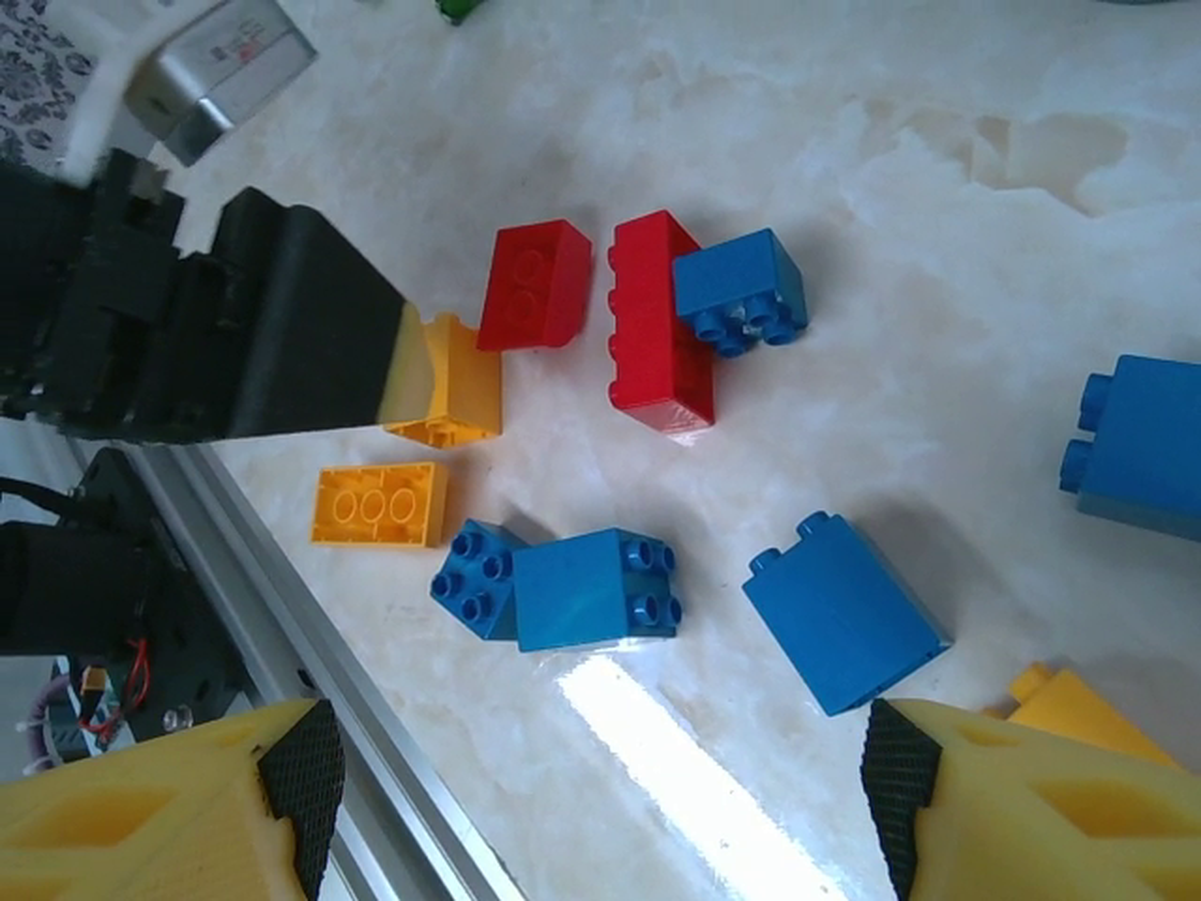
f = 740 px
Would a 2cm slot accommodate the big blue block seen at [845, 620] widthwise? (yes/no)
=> no
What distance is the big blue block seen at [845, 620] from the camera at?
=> roughly 17.7cm
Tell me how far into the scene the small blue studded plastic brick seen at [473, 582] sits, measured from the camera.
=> roughly 25.4cm
